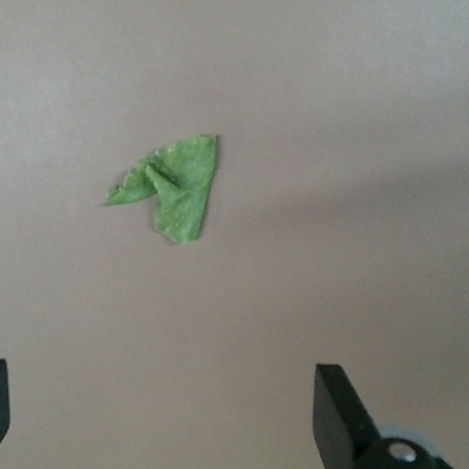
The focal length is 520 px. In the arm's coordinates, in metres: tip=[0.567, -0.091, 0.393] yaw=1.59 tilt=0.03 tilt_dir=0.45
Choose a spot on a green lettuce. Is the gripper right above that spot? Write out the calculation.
Green lettuce: at (174, 185)
Spot straight below the gripper: (182, 211)
Error right in the picture: about -0.006 m
Error up in the picture: about 0.027 m
Picture right, in the arm's axes = (cos(yaw), sin(yaw)) = (cos(1.59), sin(1.59)) = (-0.019, 1.000)
Picture up, in the arm's axes = (-sin(yaw), cos(yaw)) = (-1.000, -0.019)
Move = error right * picture right + error up * picture up = -0.006 * (-0.019, 1.000) + 0.027 * (-1.000, -0.019) = (-0.027, -0.007) m
New position = tip + move = (0.567, -0.091) + (-0.027, -0.007) = (0.540, -0.098) m
Distance to move = sqrt((-0.027)^2 + (-0.007)^2) = 0.028 m
Lined up (within 0.02 m)? 0.028 >= 0.02, so no
